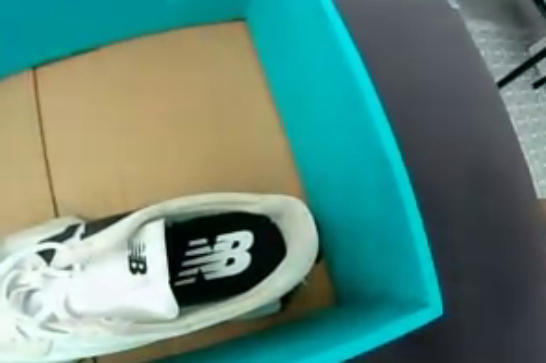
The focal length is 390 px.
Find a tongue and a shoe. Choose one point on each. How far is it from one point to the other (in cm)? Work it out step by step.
Tongue: at (121, 282), depth ≈ 20.3 cm
Shoe: at (73, 289), depth ≈ 21.0 cm
Offset across the image ≈ 3.2 cm
Depth offset = 21.0 - 20.3 = 0.7 cm
Total distance = √(offset across the image² + depth offset²) = √(3.2² + 0.7²) = 3.3 cm
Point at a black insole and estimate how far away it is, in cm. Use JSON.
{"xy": [221, 254], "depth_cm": 27.2}
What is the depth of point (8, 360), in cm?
22.2
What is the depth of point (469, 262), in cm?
35.0
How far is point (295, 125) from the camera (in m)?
0.310
